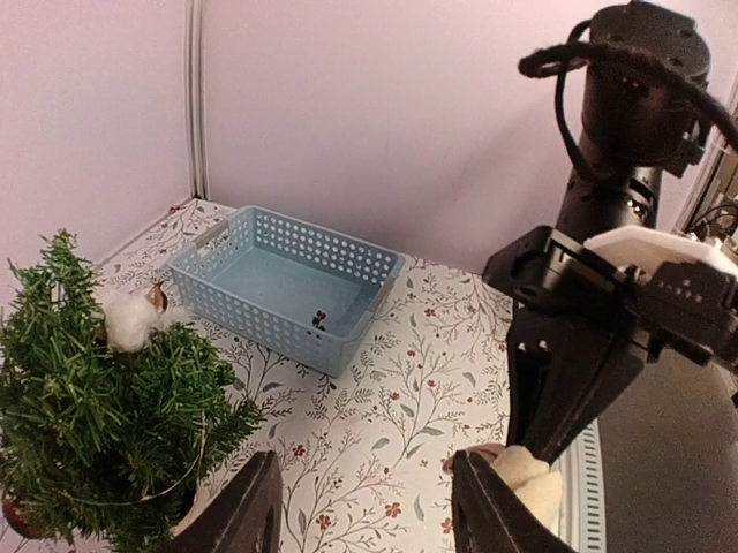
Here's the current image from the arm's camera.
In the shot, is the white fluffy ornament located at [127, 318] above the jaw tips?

Yes.

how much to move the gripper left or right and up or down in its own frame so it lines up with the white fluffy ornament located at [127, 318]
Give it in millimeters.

Left: 143 mm, down: 26 mm.

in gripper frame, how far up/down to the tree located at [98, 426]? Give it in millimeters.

Down: 43 mm.

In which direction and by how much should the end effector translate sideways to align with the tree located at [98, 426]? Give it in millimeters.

Left: 128 mm.

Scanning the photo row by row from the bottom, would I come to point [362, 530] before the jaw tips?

Yes.

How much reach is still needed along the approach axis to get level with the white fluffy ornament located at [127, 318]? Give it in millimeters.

110 mm.

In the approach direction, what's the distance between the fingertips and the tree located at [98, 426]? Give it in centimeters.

3.9 cm.

